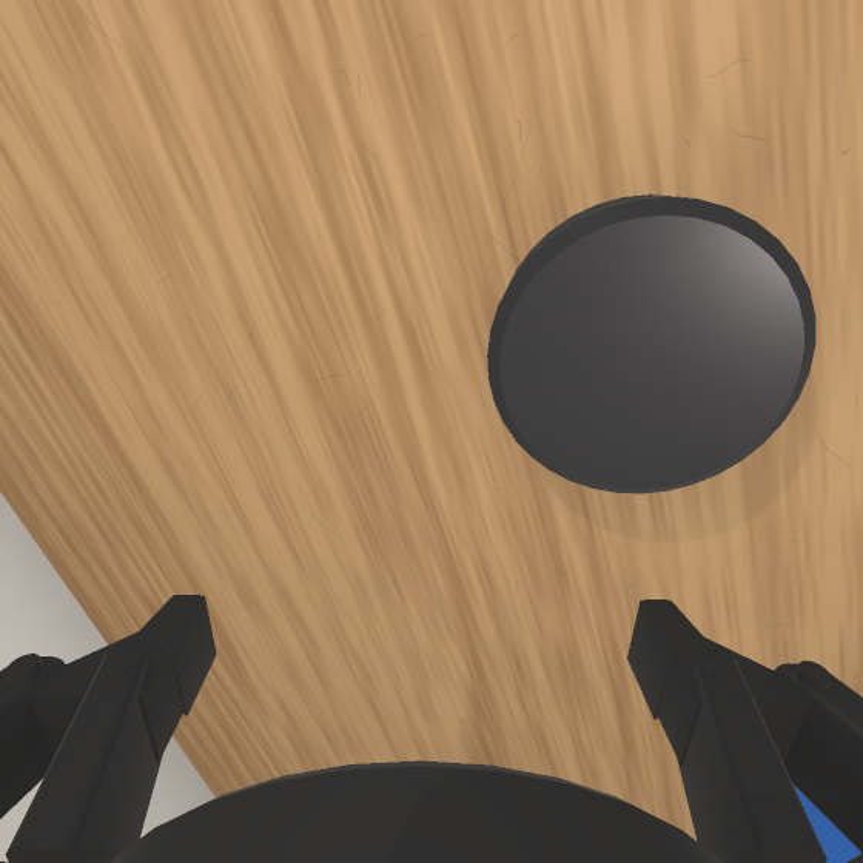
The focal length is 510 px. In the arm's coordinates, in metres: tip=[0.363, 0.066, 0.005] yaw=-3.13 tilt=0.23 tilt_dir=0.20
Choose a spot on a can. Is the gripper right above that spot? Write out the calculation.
Can: pixel (651, 344)
Going straight down, the gripper lands at: (484, 427)
Offset right in the picture: about 0.046 m
Offset up in the picture: about 0.046 m
Picture right, in the arm's axes = (cos(yaw), sin(yaw)) = (cos(-3.13), sin(-3.13)) = (-1.000, -0.012)
Picture up, in the arm's axes = (-sin(yaw), cos(yaw)) = (0.012, -1.000)
Move = offset right * picture right + offset up * picture up = 0.046 * (-1.000, -0.012) + 0.046 * (0.012, -1.000) = (-0.045, -0.047) m
Target = tip + move = (0.363, 0.066) + (-0.045, -0.047) = (0.318, 0.019) m
Distance to move = sqrt((-0.045)^2 + (-0.047)^2) = 0.065 m
Lined up (within 0.02 m)? 0.065 >= 0.02, so no
